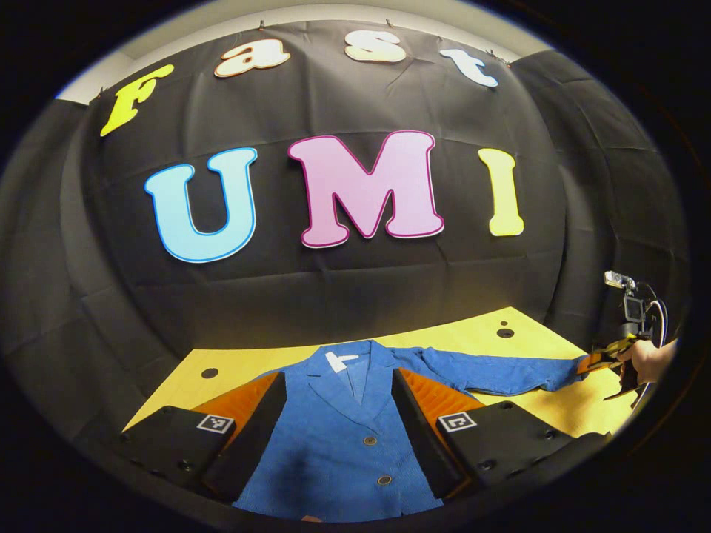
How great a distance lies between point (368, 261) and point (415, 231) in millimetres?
153

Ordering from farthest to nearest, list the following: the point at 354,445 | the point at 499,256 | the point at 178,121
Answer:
the point at 499,256 > the point at 178,121 > the point at 354,445

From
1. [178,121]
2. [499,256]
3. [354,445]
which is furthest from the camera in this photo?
[499,256]

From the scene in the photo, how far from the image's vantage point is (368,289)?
2.041 feet

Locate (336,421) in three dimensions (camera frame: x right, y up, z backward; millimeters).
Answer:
(-28, -323, -347)

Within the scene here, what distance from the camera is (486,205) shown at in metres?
0.625

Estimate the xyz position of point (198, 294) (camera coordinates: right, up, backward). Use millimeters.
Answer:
(-434, -86, -551)

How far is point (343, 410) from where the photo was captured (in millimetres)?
381

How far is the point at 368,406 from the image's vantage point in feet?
1.310

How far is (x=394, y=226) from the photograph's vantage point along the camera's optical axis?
0.589m

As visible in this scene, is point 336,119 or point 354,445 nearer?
point 354,445

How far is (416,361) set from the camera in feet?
1.724

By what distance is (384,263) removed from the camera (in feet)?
2.010

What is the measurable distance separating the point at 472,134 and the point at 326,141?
18.05 inches

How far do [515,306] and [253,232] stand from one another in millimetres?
919

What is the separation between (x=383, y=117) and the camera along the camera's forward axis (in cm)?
51.9

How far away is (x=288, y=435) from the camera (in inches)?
11.74

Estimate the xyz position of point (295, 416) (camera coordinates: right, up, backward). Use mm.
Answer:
(-105, -320, -351)

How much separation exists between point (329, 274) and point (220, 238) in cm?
30.1

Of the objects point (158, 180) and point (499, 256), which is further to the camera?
point (499, 256)

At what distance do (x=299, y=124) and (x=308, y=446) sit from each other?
779 mm

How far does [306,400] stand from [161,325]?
56.1cm

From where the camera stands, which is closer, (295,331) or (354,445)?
(354,445)
